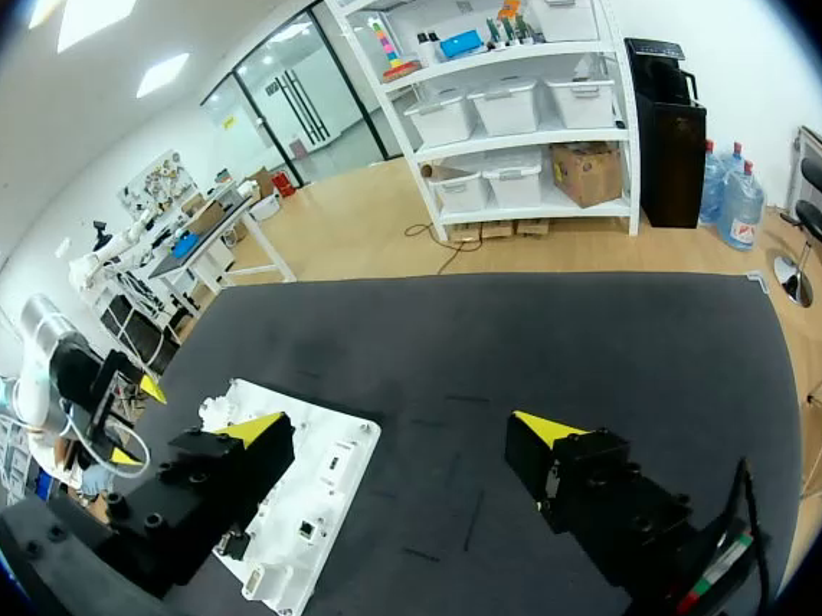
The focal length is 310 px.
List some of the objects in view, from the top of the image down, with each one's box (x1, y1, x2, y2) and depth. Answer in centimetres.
white storage bin: [468, 76, 538, 137], 99.1 cm
white storage bin: [546, 79, 615, 130], 83.1 cm
white storage bin: [405, 89, 477, 147], 115.8 cm
white metal shelf: [413, 117, 631, 163], 101.1 cm
cardboard box: [551, 142, 622, 207], 107.8 cm
white storage bin: [482, 150, 543, 209], 129.8 cm
white storage bin: [428, 163, 491, 213], 145.6 cm
cardboard box: [249, 168, 275, 200], 330.7 cm
white metal shelf: [441, 184, 632, 226], 131.6 cm
cardboard box: [181, 194, 206, 216], 265.2 cm
cardboard box: [187, 201, 226, 235], 152.0 cm
cardboard box: [517, 219, 550, 236], 141.5 cm
cardboard box: [482, 220, 514, 239], 152.6 cm
cardboard box: [448, 223, 481, 243], 168.1 cm

